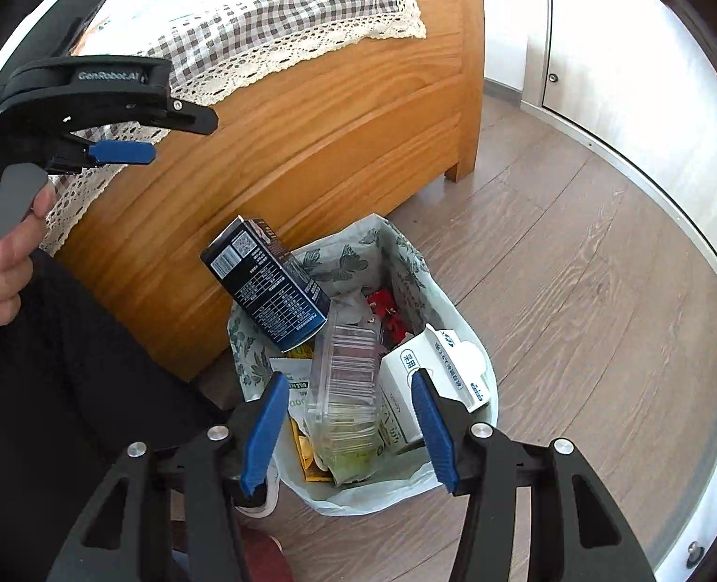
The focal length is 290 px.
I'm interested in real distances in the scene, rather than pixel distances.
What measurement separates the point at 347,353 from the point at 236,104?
0.25 meters

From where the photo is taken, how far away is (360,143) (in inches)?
13.40

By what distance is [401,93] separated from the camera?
315mm

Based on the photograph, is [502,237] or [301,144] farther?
[502,237]

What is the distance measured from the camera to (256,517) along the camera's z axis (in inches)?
13.29

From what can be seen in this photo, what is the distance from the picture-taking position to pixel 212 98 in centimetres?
18.2

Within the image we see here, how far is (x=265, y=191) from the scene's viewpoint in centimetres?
29.8

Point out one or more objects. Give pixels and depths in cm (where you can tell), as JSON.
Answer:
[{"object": "leaf-printed trash bag", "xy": [386, 253], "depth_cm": 33.4}, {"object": "dark blue carton", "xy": [266, 284], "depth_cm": 25.8}, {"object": "clear plastic container", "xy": [348, 381]}, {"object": "white milk carton", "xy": [401, 389], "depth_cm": 20.9}]

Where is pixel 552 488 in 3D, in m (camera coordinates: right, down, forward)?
(0.051, 0.050, 0.049)

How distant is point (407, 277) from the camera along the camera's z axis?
305 mm

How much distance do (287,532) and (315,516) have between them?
0.06m

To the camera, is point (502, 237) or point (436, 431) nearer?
point (436, 431)

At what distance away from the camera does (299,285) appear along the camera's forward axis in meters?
0.26

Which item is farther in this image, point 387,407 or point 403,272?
point 403,272

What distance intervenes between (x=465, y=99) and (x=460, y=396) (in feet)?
1.56

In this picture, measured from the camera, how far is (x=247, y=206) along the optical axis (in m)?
0.29

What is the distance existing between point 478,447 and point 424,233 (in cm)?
50.8

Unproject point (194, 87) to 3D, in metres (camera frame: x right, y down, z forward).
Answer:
(-0.133, -0.170, 0.166)
